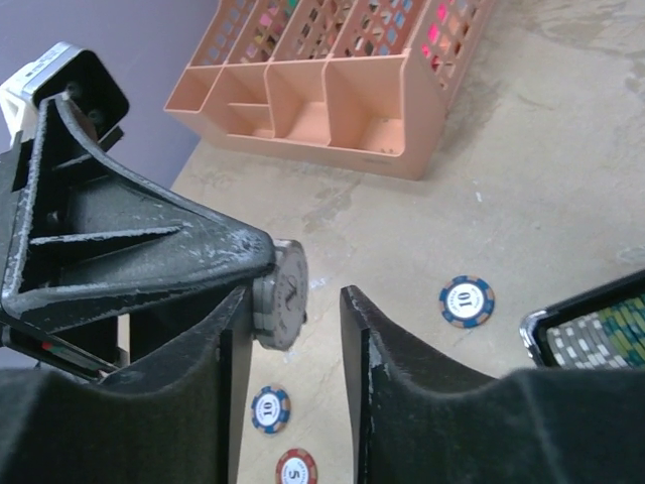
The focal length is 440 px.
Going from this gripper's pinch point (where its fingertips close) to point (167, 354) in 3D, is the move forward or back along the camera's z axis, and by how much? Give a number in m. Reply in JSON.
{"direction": "back", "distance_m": 0.062}

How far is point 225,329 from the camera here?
0.10 meters

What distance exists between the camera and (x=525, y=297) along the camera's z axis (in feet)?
1.02

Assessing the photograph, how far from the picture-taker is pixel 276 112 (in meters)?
0.46

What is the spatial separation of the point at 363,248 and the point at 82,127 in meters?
0.27

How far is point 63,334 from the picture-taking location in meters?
0.15

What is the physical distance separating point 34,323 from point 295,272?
85 millimetres

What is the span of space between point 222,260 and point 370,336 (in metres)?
0.06

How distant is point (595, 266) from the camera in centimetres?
29.5

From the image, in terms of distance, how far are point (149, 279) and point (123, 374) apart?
6.6cm

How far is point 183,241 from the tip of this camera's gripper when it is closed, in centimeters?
4.2

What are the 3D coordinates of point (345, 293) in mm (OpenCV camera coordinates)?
(7, 16, 136)

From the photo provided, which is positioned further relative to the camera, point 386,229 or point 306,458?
point 386,229

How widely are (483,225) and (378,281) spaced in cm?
9.6

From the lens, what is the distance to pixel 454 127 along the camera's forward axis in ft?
1.31

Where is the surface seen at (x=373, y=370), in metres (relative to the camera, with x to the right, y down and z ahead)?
(0.010, 0.025, 0.085)

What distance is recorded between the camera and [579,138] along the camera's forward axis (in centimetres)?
33.4

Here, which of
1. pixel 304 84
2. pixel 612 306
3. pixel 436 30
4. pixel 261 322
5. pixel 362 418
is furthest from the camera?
pixel 304 84

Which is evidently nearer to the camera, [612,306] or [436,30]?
[612,306]

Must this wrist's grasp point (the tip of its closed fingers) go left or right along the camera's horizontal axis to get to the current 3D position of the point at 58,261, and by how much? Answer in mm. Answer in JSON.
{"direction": "left", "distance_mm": 81}

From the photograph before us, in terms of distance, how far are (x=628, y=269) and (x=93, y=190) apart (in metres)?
0.31

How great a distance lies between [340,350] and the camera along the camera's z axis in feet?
1.22

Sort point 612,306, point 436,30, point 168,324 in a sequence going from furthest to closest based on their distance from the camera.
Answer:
point 436,30 → point 612,306 → point 168,324

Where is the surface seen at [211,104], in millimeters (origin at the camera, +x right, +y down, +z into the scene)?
(-126, -155, 491)

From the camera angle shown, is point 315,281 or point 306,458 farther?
point 315,281

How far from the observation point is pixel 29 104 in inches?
7.58

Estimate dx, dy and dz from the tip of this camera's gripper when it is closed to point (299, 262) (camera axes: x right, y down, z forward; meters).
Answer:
(0.001, -0.010, 0.009)
